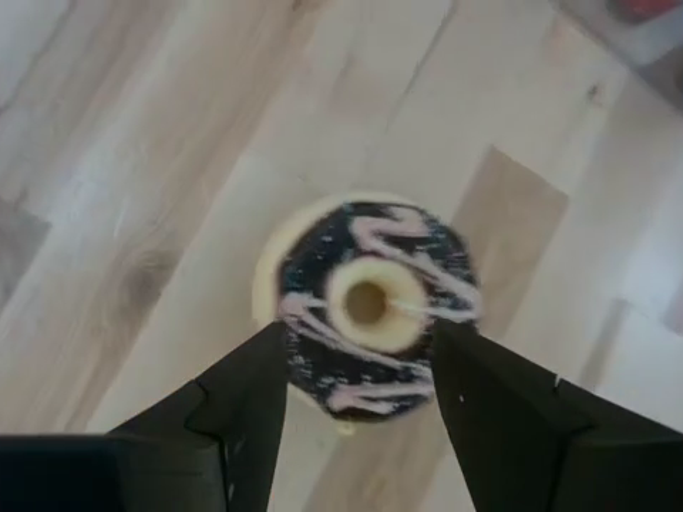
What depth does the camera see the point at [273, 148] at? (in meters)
0.176 meters

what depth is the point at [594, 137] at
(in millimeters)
215 millimeters

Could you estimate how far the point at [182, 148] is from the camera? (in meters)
0.167 meters

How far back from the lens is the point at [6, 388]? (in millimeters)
151 millimeters

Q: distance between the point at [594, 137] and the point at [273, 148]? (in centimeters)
14.7 centimeters

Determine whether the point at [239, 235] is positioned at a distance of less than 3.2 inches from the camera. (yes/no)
no

